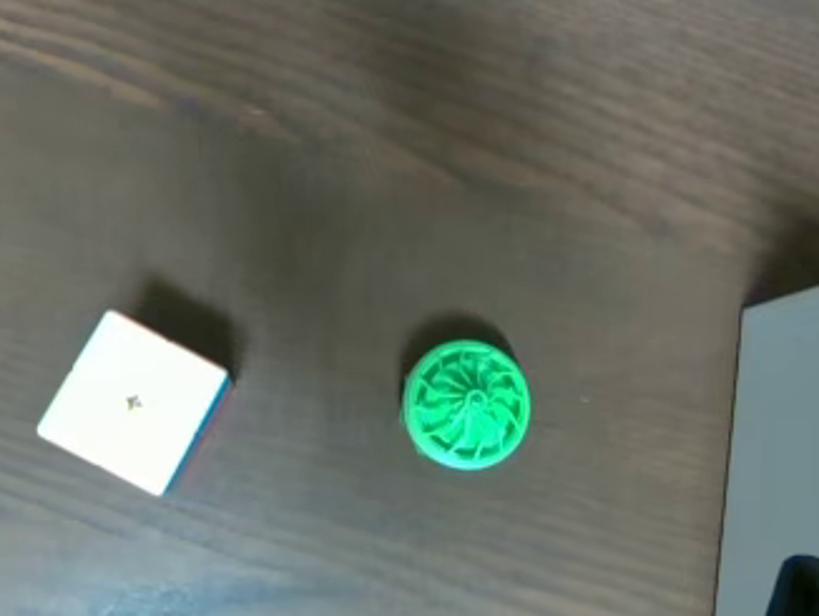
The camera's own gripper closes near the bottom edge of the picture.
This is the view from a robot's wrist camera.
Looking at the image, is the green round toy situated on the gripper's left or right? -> right
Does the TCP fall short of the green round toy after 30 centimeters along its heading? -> no
